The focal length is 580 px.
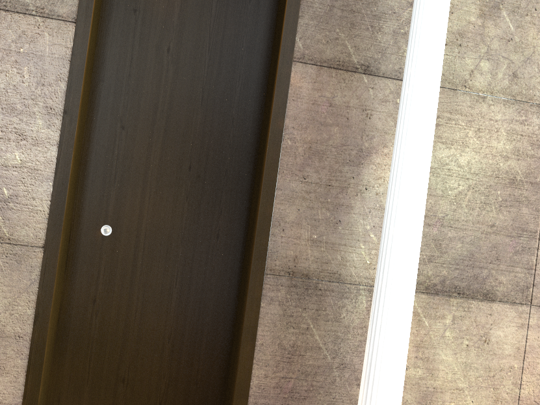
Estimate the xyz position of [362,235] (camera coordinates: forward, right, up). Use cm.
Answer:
(278, 44, -16)

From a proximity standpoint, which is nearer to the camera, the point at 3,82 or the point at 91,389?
the point at 3,82

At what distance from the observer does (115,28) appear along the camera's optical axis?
2773mm

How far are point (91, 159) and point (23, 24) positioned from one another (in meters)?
0.67

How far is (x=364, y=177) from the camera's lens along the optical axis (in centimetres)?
277

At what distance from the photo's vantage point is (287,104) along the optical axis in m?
2.70

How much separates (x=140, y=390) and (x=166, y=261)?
64 centimetres

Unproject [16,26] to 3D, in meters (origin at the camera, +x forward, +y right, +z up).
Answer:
(2.47, -1.10, 0.77)

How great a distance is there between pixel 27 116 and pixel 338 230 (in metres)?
1.50

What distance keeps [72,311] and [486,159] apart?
2157 mm

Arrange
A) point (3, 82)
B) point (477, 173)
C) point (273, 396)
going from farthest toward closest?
point (477, 173), point (273, 396), point (3, 82)

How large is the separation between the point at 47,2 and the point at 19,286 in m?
1.25

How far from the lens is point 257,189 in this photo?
2808 millimetres

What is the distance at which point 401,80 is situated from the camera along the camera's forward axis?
2.81 m

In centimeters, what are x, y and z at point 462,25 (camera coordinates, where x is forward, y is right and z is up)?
(287, 94, 87)

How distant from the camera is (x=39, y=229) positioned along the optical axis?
2.49 m

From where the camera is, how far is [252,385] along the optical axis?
2.68 metres

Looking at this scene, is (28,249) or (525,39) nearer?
(28,249)

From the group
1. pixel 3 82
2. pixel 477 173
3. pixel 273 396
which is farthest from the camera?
pixel 477 173

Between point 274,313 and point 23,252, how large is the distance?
3.80ft

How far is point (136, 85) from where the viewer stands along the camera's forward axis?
110 inches

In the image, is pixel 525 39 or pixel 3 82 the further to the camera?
pixel 525 39

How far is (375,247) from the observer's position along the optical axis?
9.15 feet
